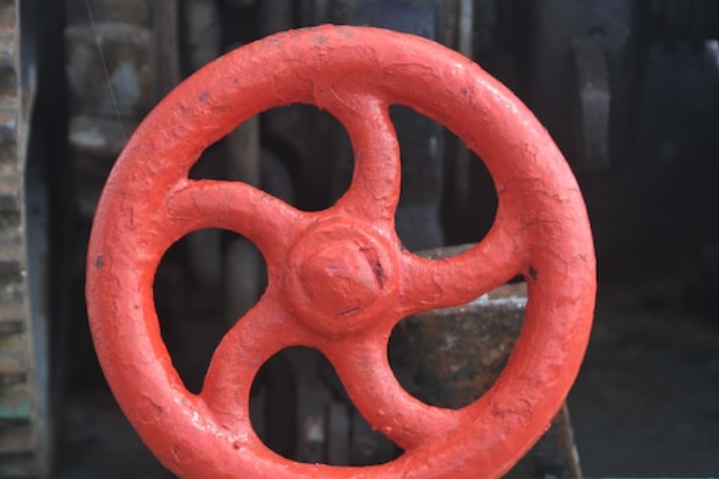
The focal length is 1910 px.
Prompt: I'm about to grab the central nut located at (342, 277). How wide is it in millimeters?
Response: 31

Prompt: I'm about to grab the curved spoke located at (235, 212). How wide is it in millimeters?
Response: 19

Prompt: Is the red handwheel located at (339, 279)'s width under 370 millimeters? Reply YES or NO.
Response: YES

